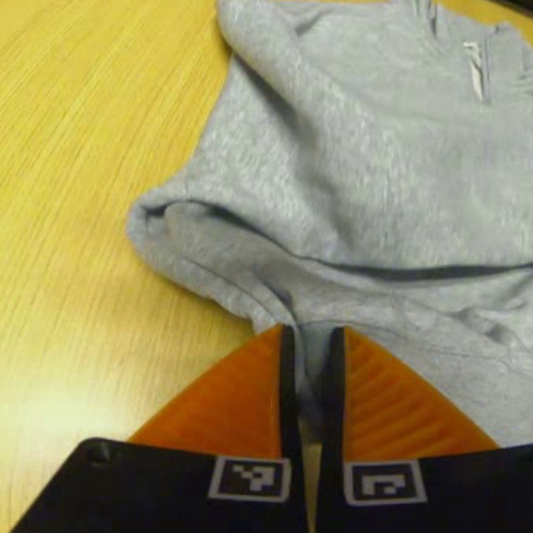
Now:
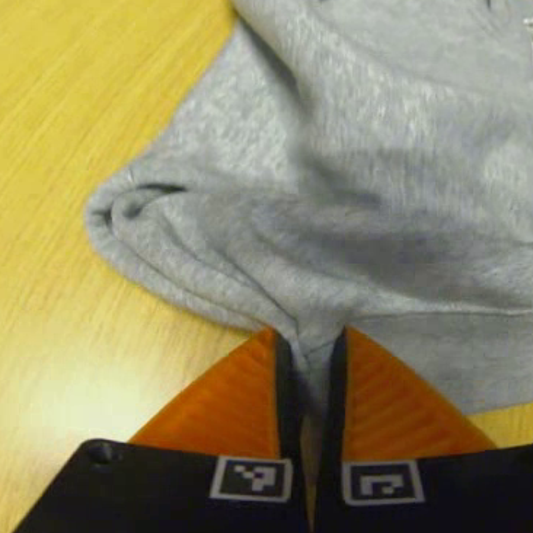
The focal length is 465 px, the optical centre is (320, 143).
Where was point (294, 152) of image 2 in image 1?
[300, 171]
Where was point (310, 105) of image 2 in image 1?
[311, 135]
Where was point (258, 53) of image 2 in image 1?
[256, 88]
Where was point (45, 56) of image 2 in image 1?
[65, 92]
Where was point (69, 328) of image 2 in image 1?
[143, 325]
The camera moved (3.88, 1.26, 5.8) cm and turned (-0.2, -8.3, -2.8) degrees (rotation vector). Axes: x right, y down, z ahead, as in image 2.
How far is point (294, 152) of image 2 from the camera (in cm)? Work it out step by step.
Same point in image 1: (300, 171)
Lens distortion: small
Without the rotation = (300, 171) rotated by (0.2, 8.3, 2.8) degrees = (366, 170)
Disparity in x = 366 − 294 = 72 px
Pixels from centre = 366 − 320 = 46 px
Depth = (focal length × move right − pixels from centre × move ahead) ÷ disparity = (465 × 3.88 − 46 × 5.8) ÷ 72 = (1804.2 − 266.8) ÷ 72 = 1537.4 ÷ 72 = 21.4 cm
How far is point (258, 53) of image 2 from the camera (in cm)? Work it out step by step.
Same point in image 1: (256, 88)
Lens distortion: too large to triangulate
Depth ≈ 25.2 cm
